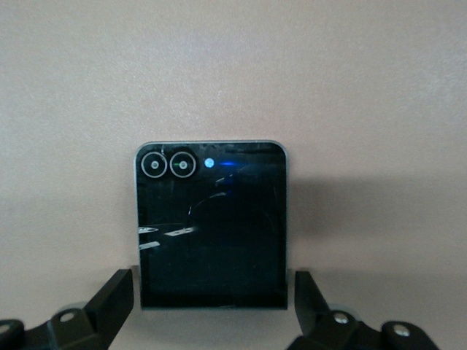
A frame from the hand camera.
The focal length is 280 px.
how far is the phone at column 212, row 226 away from the gripper tips
Options: 0.043 metres | 0.067 metres
0.043 metres
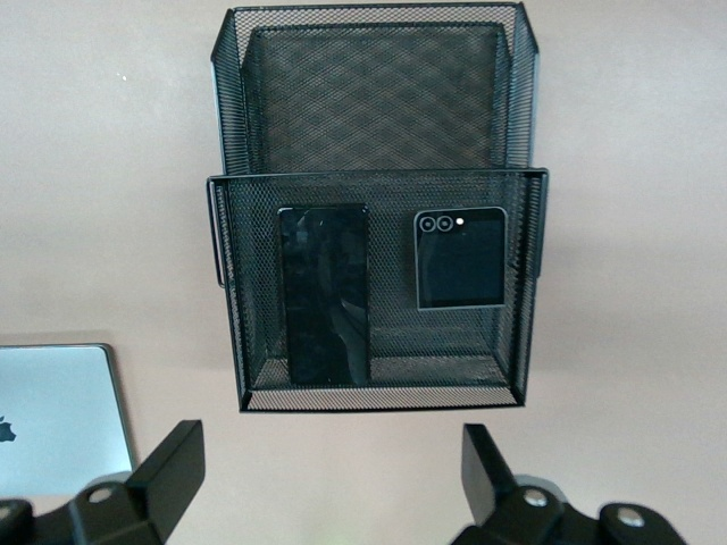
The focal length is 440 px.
how far is the basket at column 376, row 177 away from the gripper tips
Options: 0.328 metres | 0.224 metres
0.224 metres
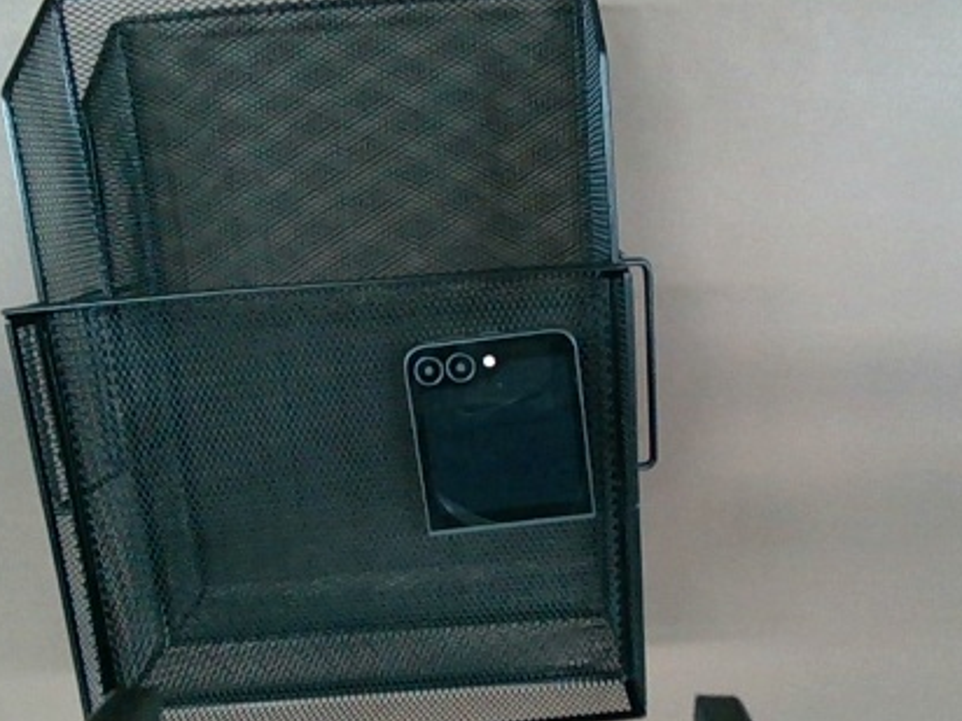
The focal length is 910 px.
how far is the black flip phone away from the gripper tips
Options: 0.090 metres | 0.058 metres | 0.139 metres | 0.216 metres
0.216 metres
